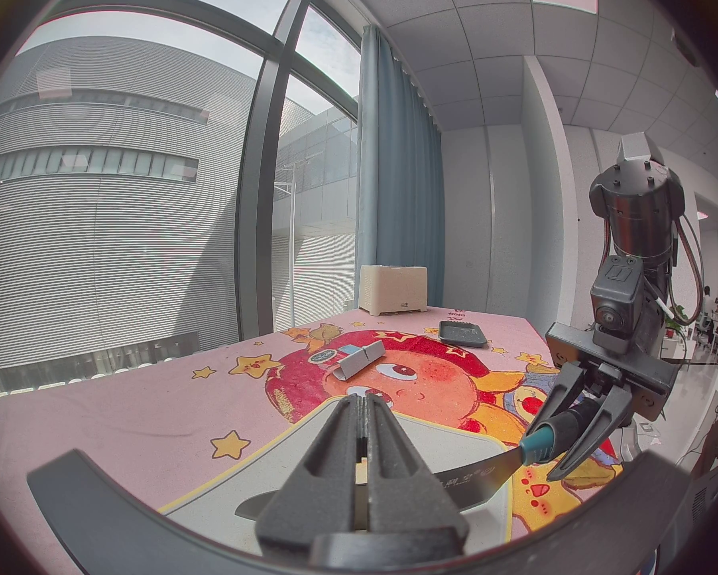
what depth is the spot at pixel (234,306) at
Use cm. 70.2
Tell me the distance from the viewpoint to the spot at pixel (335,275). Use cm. 116.1
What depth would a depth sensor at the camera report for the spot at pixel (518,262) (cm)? 221.9
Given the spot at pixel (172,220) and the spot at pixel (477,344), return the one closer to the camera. spot at pixel (477,344)
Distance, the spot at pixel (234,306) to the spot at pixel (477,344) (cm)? 77.8
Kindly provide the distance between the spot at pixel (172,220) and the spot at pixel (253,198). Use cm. 27.2
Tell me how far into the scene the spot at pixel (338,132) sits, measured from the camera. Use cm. 110.9
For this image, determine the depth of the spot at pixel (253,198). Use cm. 62.3
